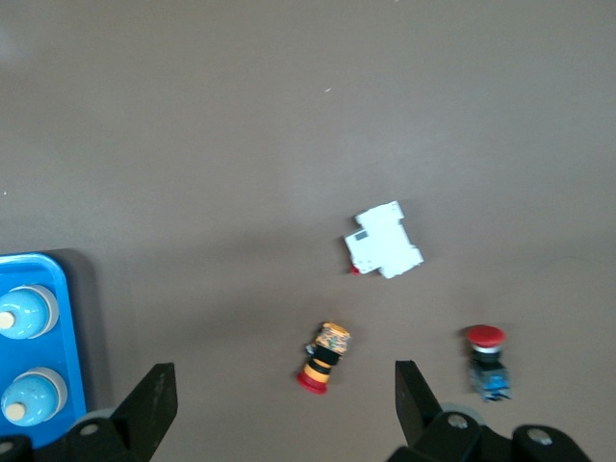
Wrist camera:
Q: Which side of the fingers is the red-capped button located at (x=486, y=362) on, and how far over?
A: 210 mm to the right
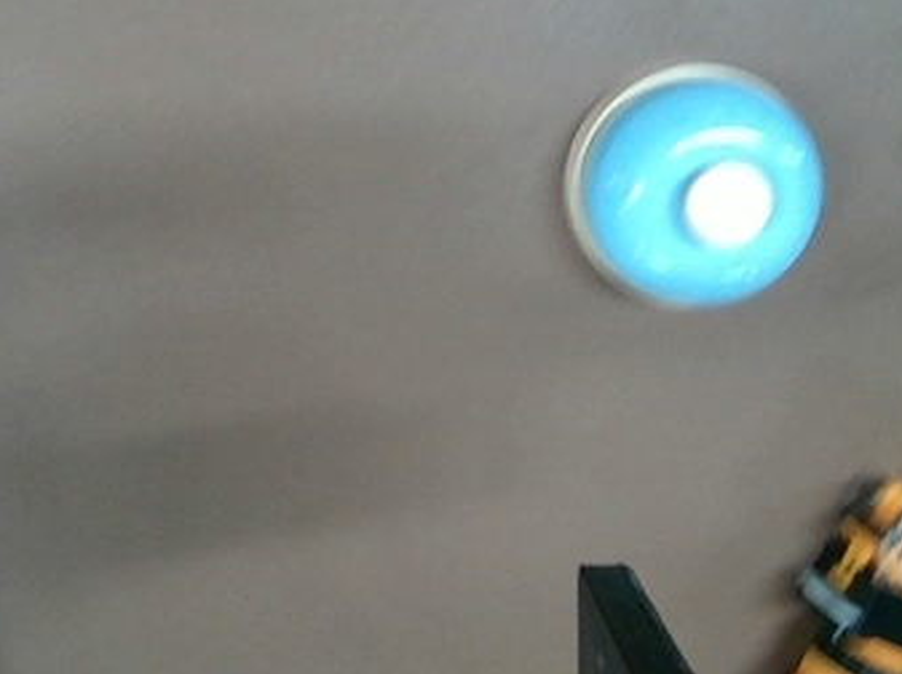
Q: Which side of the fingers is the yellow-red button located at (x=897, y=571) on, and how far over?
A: 160 mm to the right
